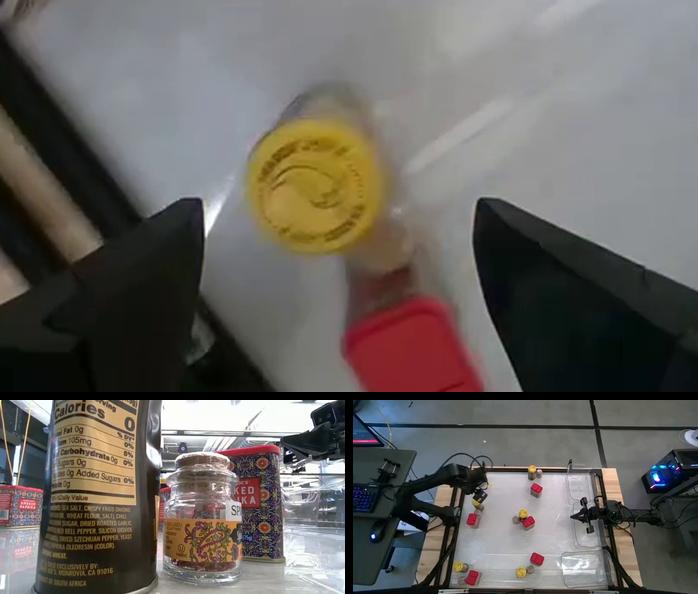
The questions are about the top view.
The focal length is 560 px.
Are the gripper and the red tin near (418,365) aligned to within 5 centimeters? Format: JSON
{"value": false}
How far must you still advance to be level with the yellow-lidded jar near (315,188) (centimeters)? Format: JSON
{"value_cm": 6.5}
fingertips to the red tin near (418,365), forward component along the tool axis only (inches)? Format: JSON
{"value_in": 3.4}
